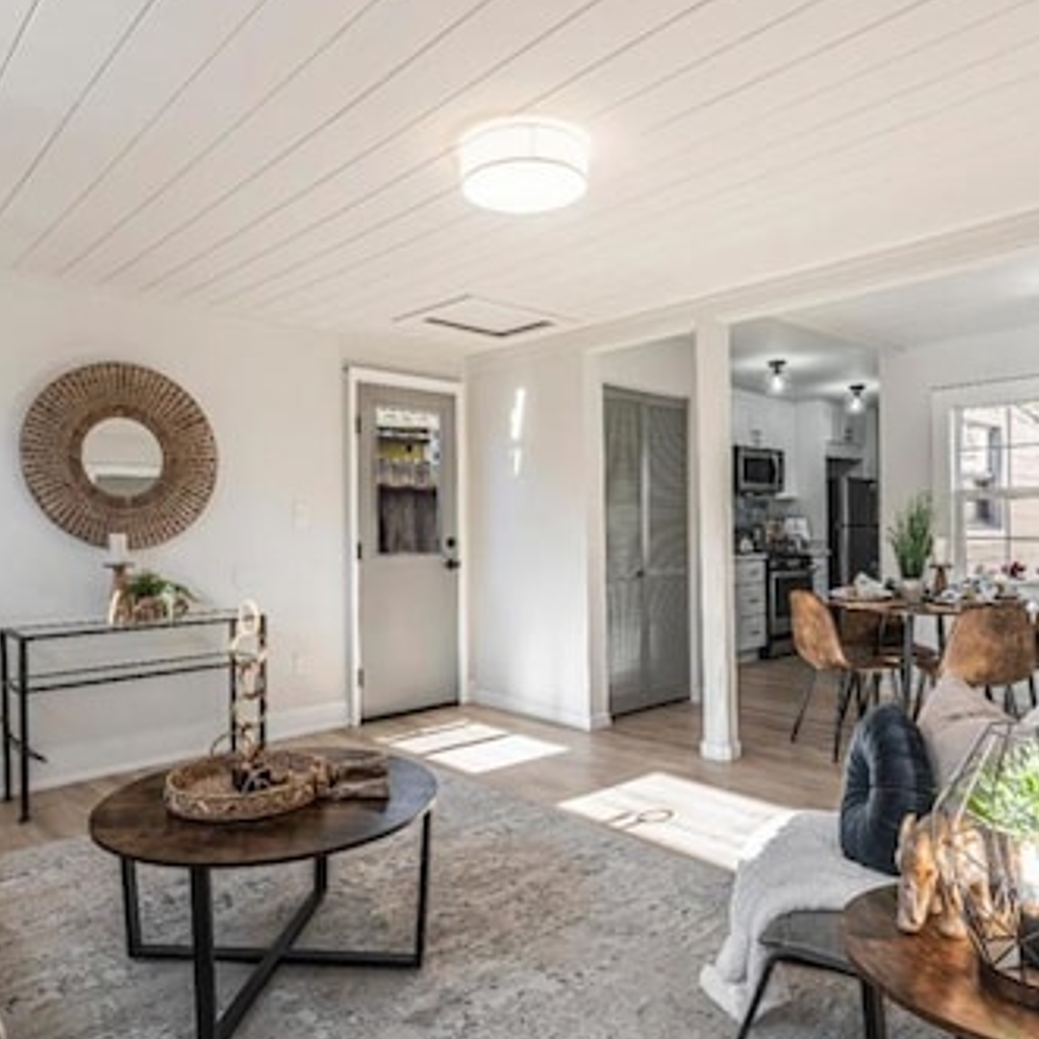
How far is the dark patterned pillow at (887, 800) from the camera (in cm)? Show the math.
Edges: (899, 704), (864, 867)
Real size ≈ 34.7 cm
Size in the image = √((899 - 864)² + (867 - 704)²) = 167 px
Focal length ≈ 870 px
Depth = focal length × real size / size in the image = 870 × 34.7 / 167 = 180.8 cm
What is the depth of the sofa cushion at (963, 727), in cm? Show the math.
Edges: (1002, 706), (934, 779)
Real size ≈ 20.8 cm
Size in the image = √((1002 - 934)² + (779 - 706)²) = 100 px
Depth = focal length × real size / size in the image = 870 × 20.8 / 100 = 181.0 cm
